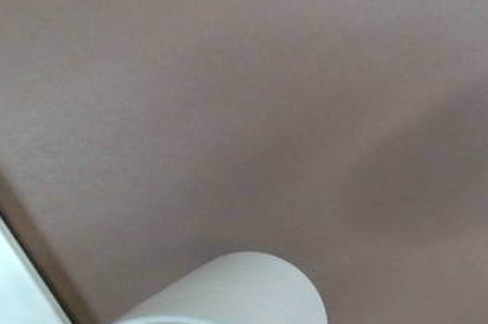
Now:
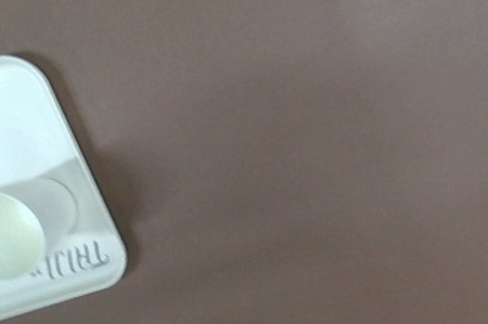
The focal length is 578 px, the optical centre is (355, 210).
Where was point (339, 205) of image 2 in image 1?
[432, 267]
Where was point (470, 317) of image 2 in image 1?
out of view
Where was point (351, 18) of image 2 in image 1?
out of view
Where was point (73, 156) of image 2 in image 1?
out of view
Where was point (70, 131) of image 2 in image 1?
out of view
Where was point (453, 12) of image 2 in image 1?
out of view
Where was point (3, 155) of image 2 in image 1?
out of view
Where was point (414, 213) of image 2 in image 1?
out of view
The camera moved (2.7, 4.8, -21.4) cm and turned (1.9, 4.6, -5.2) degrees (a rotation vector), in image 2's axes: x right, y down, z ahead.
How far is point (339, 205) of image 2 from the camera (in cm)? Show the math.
In image 1: (432, 267)
Lens distortion: small
Without the rotation = (432, 267) rotated by (-1.9, -4.6, 5.2) degrees = (379, 291)
Shift in y = 291 - 205 = 86 px
Pixels from centre = 291 - 210 = 81 px
Depth = (focal length × move down - pixels from centre × move ahead) / shift = (578 × 4.8 - 81 × (-21.4)) / 86 = (2774.4 - (-1733.4)) / 86 = 4507.8 / 86 = 52.4 cm
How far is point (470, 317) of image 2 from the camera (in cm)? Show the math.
In image 1: out of view, so can't triangulate
Depth ≈ 56.4 cm
